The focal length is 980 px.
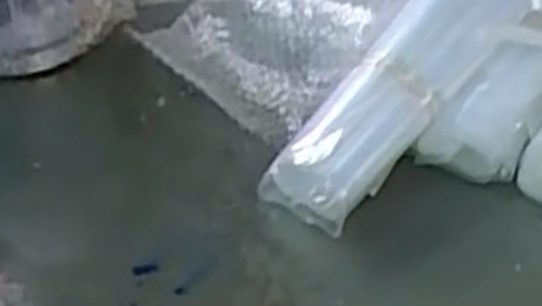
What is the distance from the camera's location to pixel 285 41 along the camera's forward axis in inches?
30.46

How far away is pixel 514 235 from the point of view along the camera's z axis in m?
0.650

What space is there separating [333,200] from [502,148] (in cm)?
12.8

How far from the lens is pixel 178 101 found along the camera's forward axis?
2.604 feet

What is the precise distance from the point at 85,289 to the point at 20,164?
0.191 m

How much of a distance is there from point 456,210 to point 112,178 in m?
0.270

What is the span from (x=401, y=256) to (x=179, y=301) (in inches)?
5.72

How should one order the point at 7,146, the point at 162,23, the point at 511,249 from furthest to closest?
1. the point at 162,23
2. the point at 7,146
3. the point at 511,249

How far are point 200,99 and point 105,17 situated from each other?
0.528 ft

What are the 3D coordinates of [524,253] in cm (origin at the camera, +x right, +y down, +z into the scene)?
(16.6, 6.6, 63.5)

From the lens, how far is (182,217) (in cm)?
67.5

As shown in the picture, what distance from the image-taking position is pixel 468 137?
26.46 inches

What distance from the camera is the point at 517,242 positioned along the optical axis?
644 mm

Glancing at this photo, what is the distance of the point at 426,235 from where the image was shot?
2.125 ft

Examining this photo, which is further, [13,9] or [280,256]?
[13,9]

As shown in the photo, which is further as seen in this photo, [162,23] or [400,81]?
[162,23]

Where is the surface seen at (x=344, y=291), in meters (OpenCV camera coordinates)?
(0.047, 0.088, 0.623)

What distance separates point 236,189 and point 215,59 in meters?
0.199

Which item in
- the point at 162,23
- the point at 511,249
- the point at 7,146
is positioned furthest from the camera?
the point at 162,23

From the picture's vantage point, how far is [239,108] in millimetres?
783

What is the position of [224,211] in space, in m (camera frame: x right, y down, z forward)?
(-0.032, 0.040, 0.673)

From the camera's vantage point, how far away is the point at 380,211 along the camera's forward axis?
670mm
